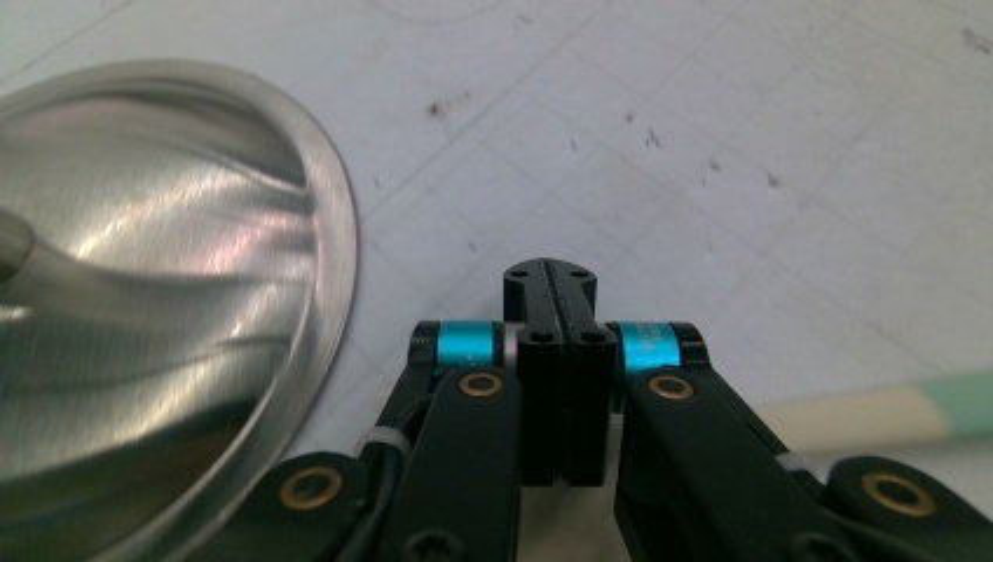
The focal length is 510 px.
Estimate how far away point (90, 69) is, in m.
0.158
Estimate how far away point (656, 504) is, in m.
0.062
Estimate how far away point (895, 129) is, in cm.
12.7
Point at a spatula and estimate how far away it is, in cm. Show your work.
Location: (867, 410)
Endpoints: (874, 389), (883, 445)
Size in the image = √((883 − 874)² + (445 − 389)²) = 57 px
Physical size ≈ 1.1 cm
Depth = focal length × physical size ÷ size in the image = 510 × 1.1 ÷ 57 = 9.8 cm
